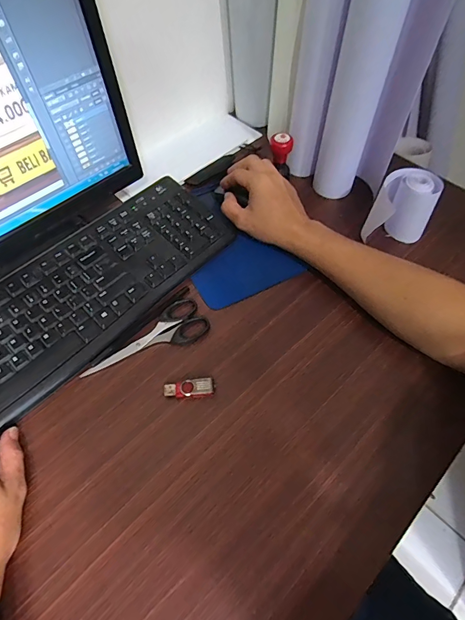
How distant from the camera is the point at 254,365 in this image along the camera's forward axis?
1.481ft

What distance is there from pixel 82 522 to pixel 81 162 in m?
0.37

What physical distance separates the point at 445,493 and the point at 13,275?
1.19 meters

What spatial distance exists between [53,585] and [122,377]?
191mm

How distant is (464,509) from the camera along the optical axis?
106.7 cm

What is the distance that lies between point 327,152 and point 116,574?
569 mm

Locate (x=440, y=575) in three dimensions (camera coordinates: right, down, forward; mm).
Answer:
(518, 659, 974)

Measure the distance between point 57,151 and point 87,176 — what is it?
0.156 ft

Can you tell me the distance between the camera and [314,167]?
59.6 centimetres

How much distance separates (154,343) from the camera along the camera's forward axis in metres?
0.46

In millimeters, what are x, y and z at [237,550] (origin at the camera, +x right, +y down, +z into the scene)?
(5, 219, 357)

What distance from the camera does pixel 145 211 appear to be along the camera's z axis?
0.53 m

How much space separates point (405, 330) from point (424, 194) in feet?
0.60

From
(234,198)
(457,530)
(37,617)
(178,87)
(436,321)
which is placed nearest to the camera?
(37,617)

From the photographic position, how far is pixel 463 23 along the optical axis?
1.843 feet

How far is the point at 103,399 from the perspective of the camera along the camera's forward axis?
0.43 metres

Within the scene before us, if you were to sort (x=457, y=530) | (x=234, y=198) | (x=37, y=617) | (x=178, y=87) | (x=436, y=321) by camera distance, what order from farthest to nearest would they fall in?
(x=457, y=530) → (x=178, y=87) → (x=234, y=198) → (x=436, y=321) → (x=37, y=617)

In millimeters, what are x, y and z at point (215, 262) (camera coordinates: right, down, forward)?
(-23, -64, 513)

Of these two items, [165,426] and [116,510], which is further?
[165,426]

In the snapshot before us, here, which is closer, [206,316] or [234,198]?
[206,316]

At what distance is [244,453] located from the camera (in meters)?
0.40

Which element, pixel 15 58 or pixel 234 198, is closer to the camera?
pixel 15 58

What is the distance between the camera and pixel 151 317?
470 millimetres
